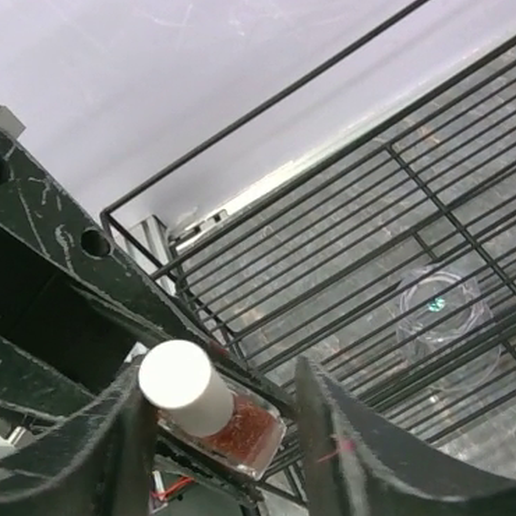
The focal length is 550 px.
Q1. Ignoring the half of the frame that the white cap at column 180, row 382 is missing from, which half remains to look at, left or right?
A1. left

Q2. If the robot shifts sideways to the camera's left, does it go away from or toward the white cap at column 180, row 382?
A2. toward

